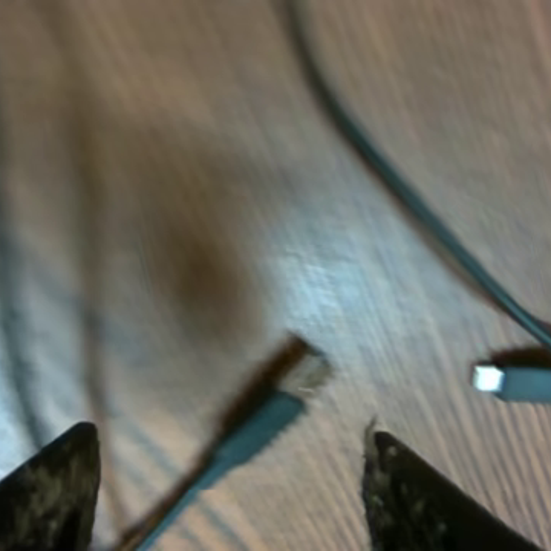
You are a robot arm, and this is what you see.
In standard image pixel coordinates, would the check x(the silver-tipped plug at <544, 381>) < x(the blurred plug at <260, 421>) pass? -> No.
If a tool must reach the silver-tipped plug at <544, 381> from the side not facing the blurred plug at <260, 421>, is that right or left, from the camera's view? -> Right.
